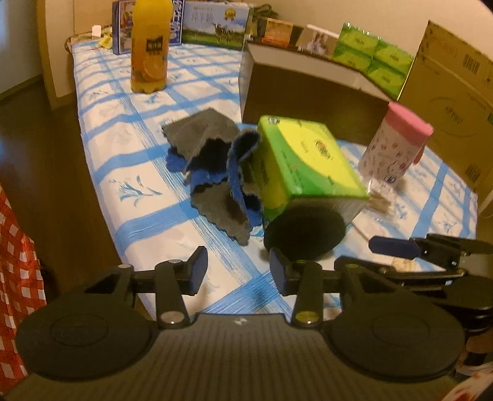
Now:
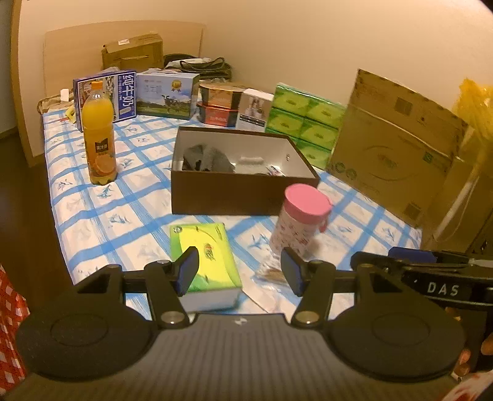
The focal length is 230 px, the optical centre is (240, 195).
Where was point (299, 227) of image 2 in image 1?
[404, 147]
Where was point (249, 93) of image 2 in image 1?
[312, 27]
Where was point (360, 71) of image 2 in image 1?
[429, 22]
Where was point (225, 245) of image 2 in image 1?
[337, 148]
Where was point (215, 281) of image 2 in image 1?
[340, 184]
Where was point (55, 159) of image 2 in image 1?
[87, 75]
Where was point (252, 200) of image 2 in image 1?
[339, 117]
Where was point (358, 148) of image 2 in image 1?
[426, 97]
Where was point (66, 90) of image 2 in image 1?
[98, 26]
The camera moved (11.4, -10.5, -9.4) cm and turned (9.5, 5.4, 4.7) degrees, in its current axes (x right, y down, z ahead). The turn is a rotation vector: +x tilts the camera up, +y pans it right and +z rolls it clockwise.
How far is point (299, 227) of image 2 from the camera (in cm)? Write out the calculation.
In image 1: (404, 147)
Lens distortion: too large to triangulate
Depth ≈ 41.4 cm
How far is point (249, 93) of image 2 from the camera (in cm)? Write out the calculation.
In image 1: (312, 27)
Lens distortion: too large to triangulate
Depth ≈ 84.3 cm
